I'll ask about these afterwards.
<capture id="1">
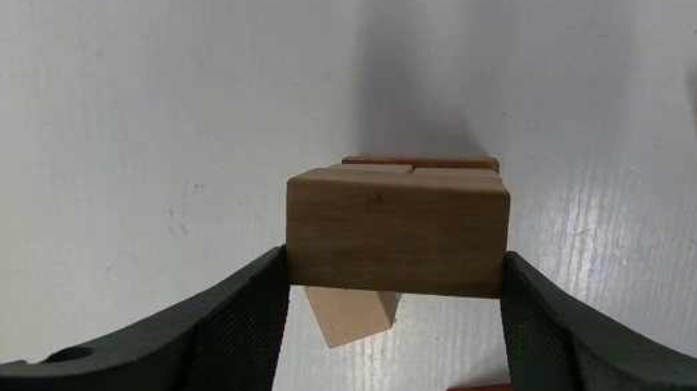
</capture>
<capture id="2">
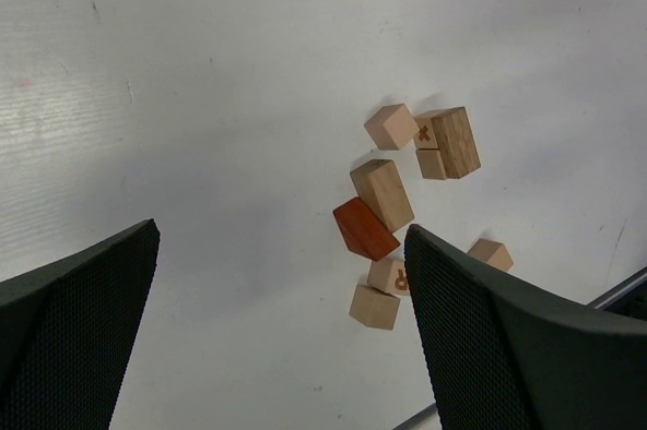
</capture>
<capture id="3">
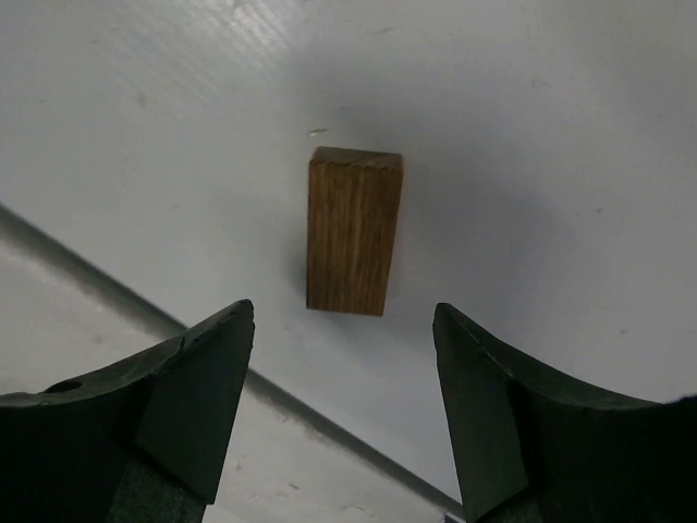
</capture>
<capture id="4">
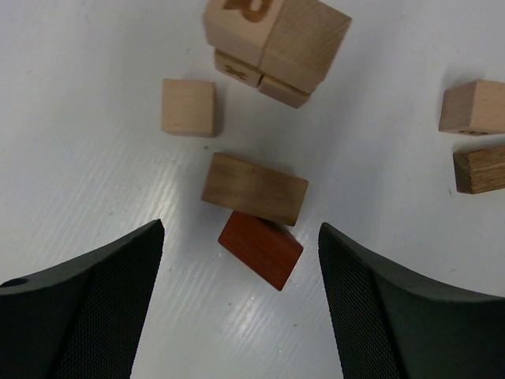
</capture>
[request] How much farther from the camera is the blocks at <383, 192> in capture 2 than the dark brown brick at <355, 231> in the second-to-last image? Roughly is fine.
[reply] 22 centimeters
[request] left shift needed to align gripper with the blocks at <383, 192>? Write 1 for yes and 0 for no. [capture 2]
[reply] 0
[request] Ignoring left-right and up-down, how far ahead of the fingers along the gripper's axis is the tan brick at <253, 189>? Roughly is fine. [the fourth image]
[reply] Approximately 4 centimeters
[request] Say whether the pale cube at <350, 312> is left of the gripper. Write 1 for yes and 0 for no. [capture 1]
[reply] 1
